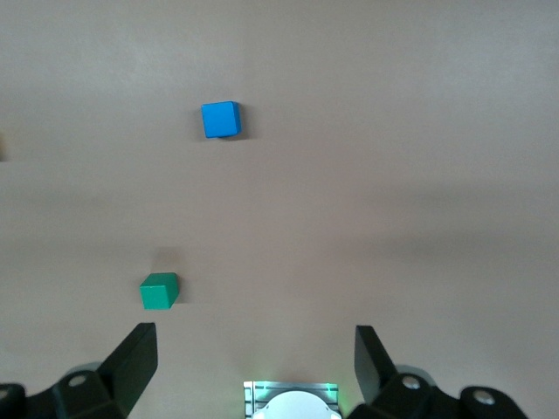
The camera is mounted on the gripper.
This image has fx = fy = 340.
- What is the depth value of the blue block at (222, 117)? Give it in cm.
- That's 50 cm.
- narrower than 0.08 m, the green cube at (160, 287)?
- yes
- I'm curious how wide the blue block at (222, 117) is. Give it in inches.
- About 2 in.
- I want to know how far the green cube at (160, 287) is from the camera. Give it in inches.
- Close to 23 in.
